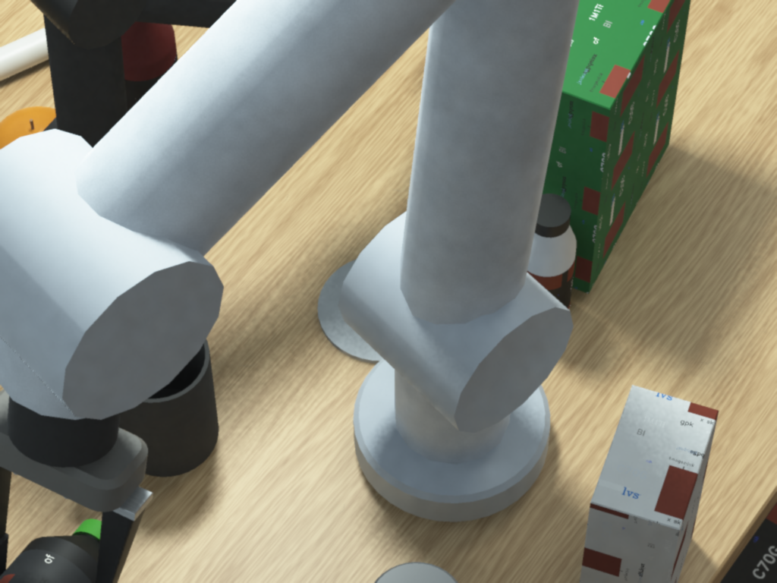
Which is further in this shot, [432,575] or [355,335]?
[355,335]

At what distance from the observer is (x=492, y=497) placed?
5.512ft

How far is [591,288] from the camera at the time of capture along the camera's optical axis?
1.814 meters

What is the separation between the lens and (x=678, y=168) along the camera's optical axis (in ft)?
6.173

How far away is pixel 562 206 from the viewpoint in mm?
1699

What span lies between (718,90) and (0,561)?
76.6cm

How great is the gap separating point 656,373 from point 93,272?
0.656 meters

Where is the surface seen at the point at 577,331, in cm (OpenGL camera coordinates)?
(14.3, -3.0, -179.4)

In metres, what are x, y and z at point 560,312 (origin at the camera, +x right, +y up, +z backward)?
(0.114, -0.014, -1.572)

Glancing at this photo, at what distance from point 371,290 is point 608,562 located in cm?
23.9

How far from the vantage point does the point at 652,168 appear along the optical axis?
1864 mm

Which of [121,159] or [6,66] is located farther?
[6,66]

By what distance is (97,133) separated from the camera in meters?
1.630

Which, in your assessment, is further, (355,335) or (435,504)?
(355,335)

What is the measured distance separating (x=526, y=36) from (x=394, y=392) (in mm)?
446

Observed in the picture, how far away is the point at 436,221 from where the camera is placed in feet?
4.856

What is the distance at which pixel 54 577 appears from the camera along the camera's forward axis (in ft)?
4.725
